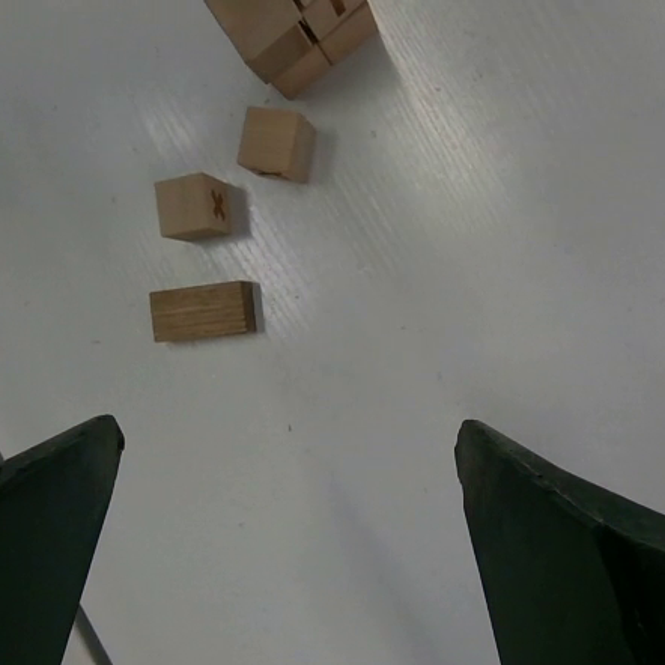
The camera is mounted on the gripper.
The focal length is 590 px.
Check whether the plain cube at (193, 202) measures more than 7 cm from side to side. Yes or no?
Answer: no
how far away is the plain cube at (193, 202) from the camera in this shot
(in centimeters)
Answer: It's 31.5 cm away.
